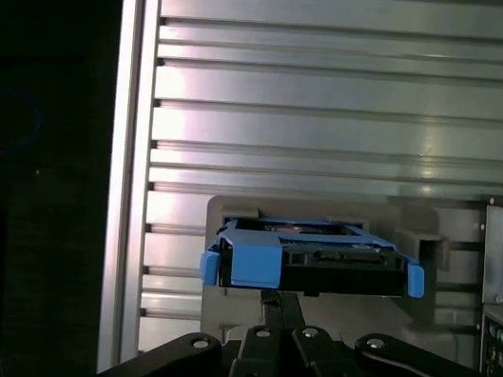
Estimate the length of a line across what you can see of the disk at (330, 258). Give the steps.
Actual size ≈ 11.2 cm
Edge pixels: (205, 252), (418, 263)
Size in pixels = √((418 - 205)² + (263 - 252)²) = 213 px
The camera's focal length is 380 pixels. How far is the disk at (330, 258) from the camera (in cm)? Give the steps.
Depth = focal length · actual size / size in pixels = 380 · 11.2 / 213 = 20.0 cm
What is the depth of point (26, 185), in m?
1.166
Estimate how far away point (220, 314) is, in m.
0.345
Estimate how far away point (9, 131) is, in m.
1.171
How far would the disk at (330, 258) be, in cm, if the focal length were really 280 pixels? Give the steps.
Depth = focal length · actual size / size in pixels = 280 · 11.2 / 213 = 14.7 cm
